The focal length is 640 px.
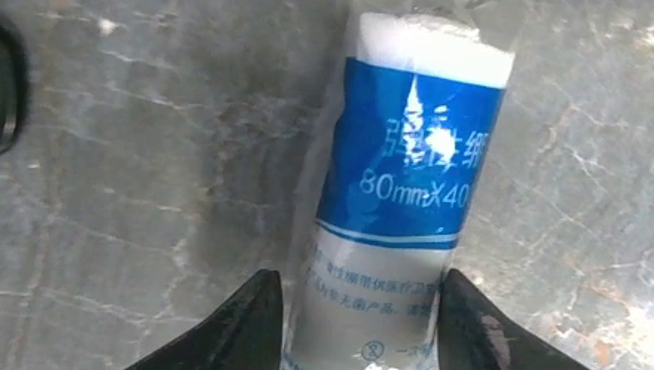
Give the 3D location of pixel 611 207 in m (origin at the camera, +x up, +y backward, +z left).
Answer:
(-0.006, -0.157, -0.071)

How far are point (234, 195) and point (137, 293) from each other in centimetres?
3.6

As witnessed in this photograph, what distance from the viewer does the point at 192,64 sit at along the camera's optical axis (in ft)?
0.471

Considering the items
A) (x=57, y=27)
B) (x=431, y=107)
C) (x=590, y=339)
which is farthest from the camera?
(x=590, y=339)

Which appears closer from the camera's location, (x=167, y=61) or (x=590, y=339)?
(x=167, y=61)

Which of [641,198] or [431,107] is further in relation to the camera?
[641,198]

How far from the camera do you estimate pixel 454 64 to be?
114mm

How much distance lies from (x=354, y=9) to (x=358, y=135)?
3.6cm

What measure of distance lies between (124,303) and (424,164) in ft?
0.289

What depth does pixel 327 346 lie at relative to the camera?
0.130 meters

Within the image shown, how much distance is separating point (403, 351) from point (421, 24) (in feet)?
0.213

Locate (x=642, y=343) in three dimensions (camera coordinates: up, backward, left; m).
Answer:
(-0.044, -0.170, -0.087)

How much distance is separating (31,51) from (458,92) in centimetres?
9.2

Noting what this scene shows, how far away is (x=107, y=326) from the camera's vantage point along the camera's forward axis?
16.4 cm

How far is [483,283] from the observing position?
0.533 feet

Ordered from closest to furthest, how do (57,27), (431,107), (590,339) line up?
(431,107) < (57,27) < (590,339)

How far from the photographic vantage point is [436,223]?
0.123 m

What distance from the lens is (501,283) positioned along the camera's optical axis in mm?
163

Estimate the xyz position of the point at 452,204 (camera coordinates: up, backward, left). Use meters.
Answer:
(-0.004, -0.123, -0.024)

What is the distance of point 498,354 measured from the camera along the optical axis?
9.0cm

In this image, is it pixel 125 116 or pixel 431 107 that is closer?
pixel 431 107

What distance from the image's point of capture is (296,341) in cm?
13.5
